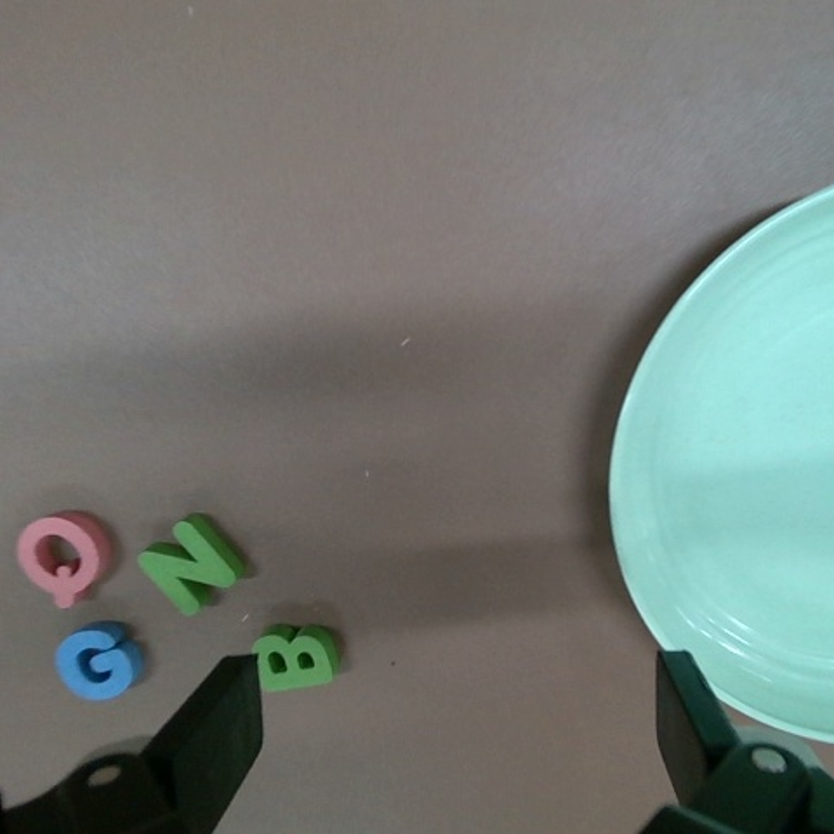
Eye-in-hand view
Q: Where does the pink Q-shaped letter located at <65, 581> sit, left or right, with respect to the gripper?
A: Left, that's it.
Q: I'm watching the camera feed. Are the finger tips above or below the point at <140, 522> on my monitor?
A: In the camera image, the finger tips are below the point at <140, 522>.
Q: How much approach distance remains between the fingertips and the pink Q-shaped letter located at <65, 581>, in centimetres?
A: 10.1 centimetres more.
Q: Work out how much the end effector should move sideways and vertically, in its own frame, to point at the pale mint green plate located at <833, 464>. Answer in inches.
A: It's 5.1 inches to the right and 1.4 inches up.
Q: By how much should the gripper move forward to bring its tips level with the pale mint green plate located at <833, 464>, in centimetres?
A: Roughly 8.0 centimetres.
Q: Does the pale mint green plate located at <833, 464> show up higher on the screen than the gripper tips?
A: Yes.
